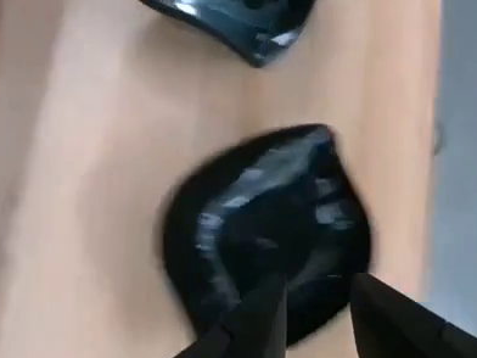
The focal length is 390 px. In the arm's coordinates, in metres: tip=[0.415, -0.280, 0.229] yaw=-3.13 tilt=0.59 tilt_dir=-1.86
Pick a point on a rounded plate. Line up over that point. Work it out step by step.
Rounded plate: pixel (268, 231)
Going straight down, the gripper lands at: (272, 291)
Gap right in the picture: about -0.007 m
Gap up in the picture: about 0.025 m
Picture right, in the arm's axes = (cos(yaw), sin(yaw)) = (cos(-3.13), sin(-3.13)) = (-1.000, -0.012)
Picture up, in the arm's axes = (-sin(yaw), cos(yaw)) = (0.012, -1.000)
Move = gap right * picture right + gap up * picture up = -0.007 * (-1.000, -0.012) + 0.025 * (0.012, -1.000) = (0.007, -0.025) m
Target = tip + move = (0.415, -0.280) + (0.007, -0.025) = (0.422, -0.305) m
Distance to move = sqrt(0.007^2 + (-0.025)^2) = 0.026 m
Lined up before the move (within 0.02 m)? 0.026 >= 0.02, so no
